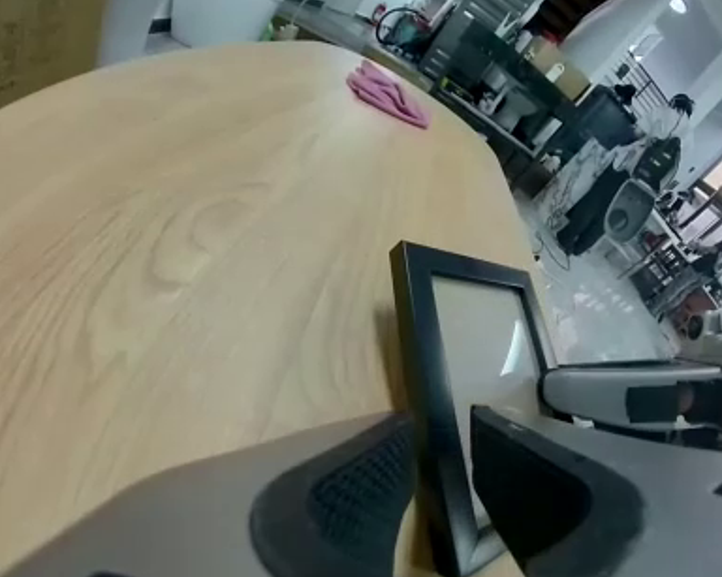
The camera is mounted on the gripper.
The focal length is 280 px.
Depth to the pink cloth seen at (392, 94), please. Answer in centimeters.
40.9 cm
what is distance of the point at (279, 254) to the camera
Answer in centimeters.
16.2 cm
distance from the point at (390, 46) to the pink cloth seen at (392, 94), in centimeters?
281.7 cm
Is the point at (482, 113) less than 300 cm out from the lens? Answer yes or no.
Yes
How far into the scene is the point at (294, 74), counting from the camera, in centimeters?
33.6 cm
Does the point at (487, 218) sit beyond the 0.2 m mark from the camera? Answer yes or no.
Yes
